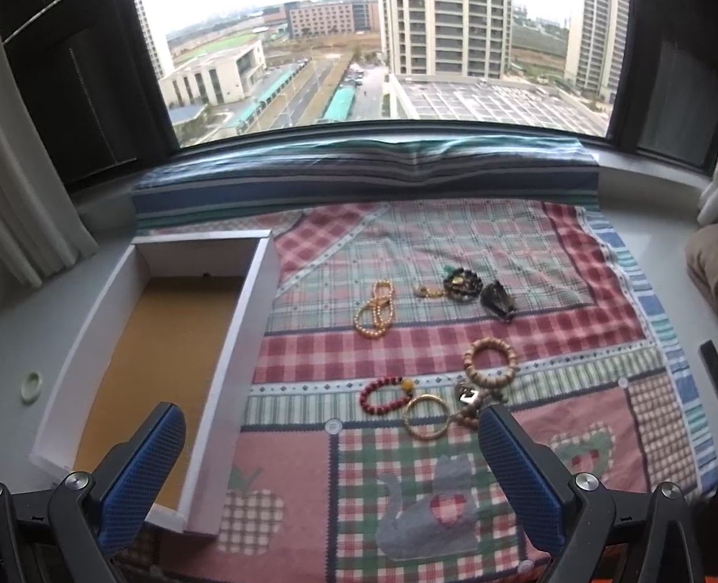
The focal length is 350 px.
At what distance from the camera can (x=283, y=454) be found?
0.43 meters

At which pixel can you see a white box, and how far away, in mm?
(242, 329), 464 mm

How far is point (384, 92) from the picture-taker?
76.5cm

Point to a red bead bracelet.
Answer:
[385, 395]

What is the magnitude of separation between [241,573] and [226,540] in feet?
0.16

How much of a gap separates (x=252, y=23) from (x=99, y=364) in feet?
2.62

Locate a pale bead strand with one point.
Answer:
[376, 309]

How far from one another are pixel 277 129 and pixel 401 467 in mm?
783

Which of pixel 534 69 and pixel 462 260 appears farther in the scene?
pixel 534 69

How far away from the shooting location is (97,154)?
0.75 meters

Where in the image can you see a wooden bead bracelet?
(490,361)

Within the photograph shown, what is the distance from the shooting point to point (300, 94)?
75.6 centimetres

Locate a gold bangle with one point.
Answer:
(427, 415)

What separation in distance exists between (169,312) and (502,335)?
59.5 cm

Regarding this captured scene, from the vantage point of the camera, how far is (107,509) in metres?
0.06

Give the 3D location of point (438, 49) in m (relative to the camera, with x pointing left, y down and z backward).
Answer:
(-0.205, -0.585, -0.685)

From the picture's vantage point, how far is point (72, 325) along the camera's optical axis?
591 mm

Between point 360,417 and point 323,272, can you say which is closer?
point 360,417

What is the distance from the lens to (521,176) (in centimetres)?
73.9

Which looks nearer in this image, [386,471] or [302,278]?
[386,471]

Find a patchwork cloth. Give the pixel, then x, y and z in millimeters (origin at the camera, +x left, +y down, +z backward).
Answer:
(446,249), at (-171, -81, -663)

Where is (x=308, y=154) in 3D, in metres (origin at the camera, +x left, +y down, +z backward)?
(0.105, -0.298, -0.716)

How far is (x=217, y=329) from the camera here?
563mm
